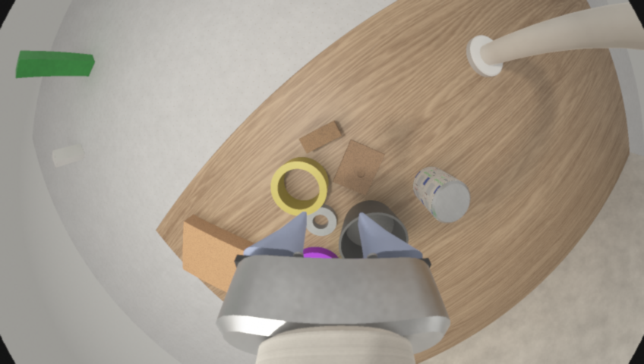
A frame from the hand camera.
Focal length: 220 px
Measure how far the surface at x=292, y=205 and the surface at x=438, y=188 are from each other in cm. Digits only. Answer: 25.8
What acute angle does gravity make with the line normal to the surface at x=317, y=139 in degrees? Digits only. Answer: 0
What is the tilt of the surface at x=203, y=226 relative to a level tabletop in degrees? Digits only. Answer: 89
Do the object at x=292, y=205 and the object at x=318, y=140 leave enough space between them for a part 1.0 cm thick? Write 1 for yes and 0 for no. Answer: 1
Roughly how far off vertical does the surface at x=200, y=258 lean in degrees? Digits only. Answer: 90
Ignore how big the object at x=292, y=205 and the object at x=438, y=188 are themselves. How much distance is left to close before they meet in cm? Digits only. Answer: 16.8
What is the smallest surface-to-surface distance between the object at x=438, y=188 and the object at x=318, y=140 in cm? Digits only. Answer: 16.6
